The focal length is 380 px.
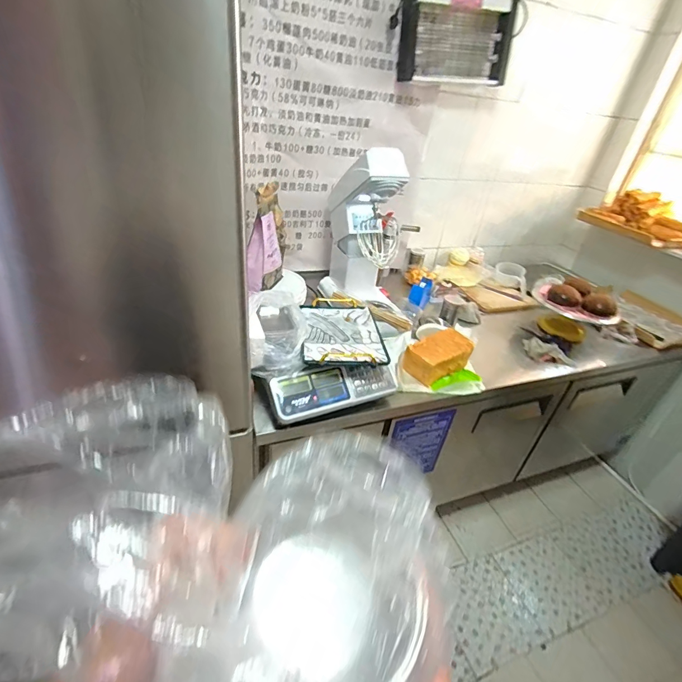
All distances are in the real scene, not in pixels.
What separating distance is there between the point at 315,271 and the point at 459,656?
4.588 ft

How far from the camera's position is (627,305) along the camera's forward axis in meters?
1.703

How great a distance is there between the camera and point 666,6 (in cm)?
142.4

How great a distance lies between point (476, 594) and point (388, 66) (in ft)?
6.034

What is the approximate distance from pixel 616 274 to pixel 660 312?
24.3 centimetres

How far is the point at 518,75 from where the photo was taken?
143.3cm

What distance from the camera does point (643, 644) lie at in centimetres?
127.0

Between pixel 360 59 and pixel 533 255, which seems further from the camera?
pixel 533 255

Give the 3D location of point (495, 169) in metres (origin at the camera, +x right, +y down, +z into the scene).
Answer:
(0.700, -0.781, 1.725)

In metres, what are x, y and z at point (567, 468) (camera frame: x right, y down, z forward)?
(1.037, 0.585, 1.737)

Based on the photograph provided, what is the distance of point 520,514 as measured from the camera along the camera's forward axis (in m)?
1.601

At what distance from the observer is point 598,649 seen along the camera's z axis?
1256 millimetres

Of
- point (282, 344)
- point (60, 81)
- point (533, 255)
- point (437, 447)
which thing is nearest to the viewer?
point (282, 344)

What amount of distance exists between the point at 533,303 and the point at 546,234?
2.055 ft

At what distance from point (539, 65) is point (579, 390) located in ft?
4.046

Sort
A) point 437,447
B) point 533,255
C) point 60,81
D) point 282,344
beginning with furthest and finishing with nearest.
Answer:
point 533,255 > point 60,81 > point 437,447 > point 282,344

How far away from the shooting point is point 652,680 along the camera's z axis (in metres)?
1.188

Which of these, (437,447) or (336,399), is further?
(437,447)

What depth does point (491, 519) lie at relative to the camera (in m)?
1.577

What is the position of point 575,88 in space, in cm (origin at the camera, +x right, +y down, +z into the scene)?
(96.2, -103.6, 155.8)

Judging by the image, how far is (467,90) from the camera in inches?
57.11

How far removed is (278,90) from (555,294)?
114.9cm

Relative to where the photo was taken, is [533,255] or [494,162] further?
[533,255]
